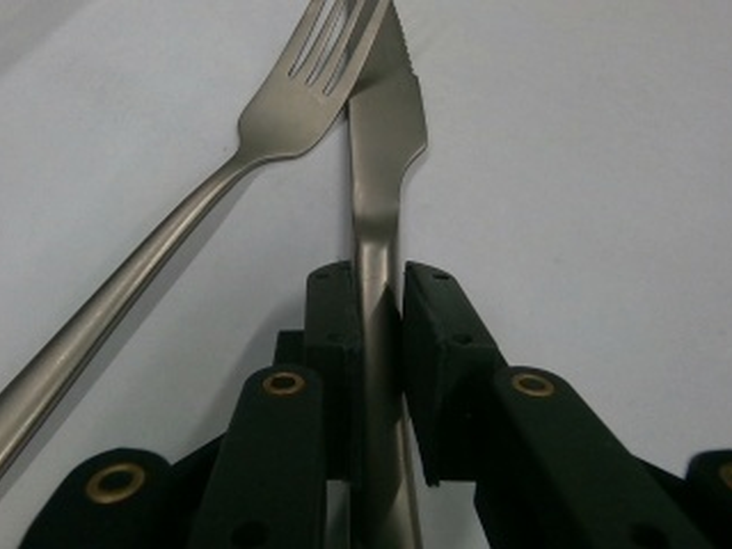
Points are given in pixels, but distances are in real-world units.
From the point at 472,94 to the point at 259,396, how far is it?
112 millimetres

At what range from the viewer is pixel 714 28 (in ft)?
0.538

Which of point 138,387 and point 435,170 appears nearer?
point 138,387

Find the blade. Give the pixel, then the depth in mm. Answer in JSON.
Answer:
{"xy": [383, 147], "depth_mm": 128}

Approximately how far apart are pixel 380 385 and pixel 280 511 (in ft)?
0.143

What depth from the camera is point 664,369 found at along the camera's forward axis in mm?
115

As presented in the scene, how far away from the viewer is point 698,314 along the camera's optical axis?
0.122m

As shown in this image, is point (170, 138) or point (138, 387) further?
point (170, 138)

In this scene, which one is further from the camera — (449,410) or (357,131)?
(357,131)

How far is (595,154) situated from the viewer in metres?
0.138

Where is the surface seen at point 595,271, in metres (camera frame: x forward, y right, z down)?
(0.124, 0.055, -0.001)

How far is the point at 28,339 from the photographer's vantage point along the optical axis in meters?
0.103

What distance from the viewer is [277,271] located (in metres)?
0.115

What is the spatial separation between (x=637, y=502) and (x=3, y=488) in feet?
0.351

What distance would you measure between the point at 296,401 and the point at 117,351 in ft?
0.194

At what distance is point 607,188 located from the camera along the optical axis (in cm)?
13.4

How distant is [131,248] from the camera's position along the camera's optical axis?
0.114m

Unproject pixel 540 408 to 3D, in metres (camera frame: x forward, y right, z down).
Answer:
(0.066, 0.023, 0.017)
